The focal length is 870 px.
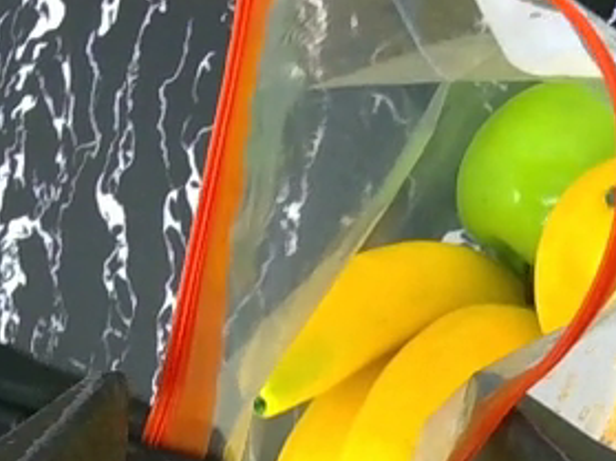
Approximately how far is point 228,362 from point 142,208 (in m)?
0.341

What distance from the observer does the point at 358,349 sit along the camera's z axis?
264 mm

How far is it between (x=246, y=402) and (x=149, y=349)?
12.73 inches

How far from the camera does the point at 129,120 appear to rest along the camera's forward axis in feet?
1.641

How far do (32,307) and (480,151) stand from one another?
1.089ft

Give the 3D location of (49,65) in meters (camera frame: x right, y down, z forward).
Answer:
(-0.160, -0.102, 0.539)

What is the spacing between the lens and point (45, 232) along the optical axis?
534mm

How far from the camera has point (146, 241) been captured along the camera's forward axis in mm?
488

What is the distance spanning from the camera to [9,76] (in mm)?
560

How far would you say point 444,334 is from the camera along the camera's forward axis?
0.265 meters

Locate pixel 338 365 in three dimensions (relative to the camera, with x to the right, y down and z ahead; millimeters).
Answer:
(9, 41, 260)

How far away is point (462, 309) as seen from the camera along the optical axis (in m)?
0.283

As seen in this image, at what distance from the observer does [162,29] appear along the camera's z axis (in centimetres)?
49.1

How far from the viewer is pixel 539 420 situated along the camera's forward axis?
0.388 feet

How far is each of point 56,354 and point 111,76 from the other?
17.0 centimetres

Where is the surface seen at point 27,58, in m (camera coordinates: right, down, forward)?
(-0.177, -0.108, 0.551)

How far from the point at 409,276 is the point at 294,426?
0.063m
